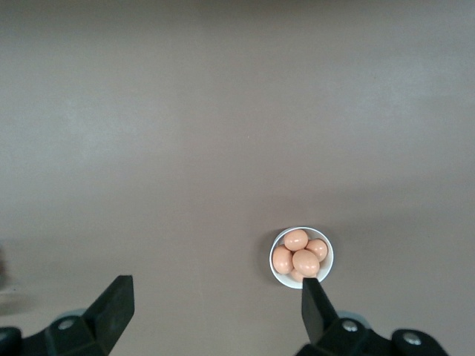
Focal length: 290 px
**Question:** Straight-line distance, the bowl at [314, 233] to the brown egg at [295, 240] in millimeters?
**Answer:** 49 mm.

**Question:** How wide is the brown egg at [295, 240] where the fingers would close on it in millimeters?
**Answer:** 46 mm.

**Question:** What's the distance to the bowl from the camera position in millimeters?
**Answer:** 548 mm.

